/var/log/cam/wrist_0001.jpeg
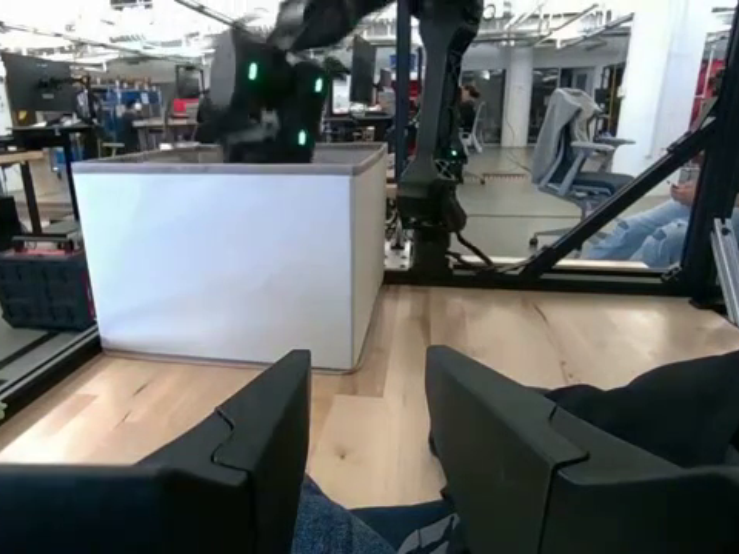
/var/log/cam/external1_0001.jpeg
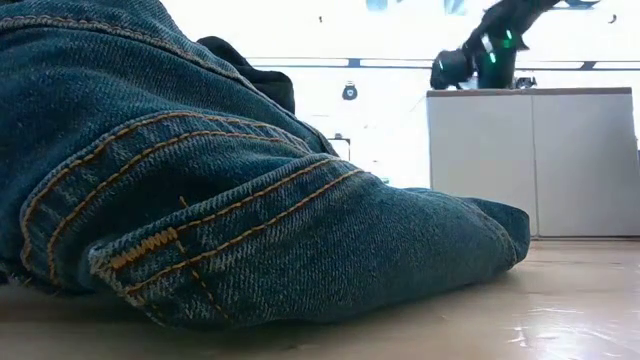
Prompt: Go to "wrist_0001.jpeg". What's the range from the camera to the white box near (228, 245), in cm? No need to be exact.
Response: Approx. 48cm

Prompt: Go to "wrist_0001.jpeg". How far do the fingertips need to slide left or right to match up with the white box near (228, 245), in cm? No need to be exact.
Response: 11cm to the left

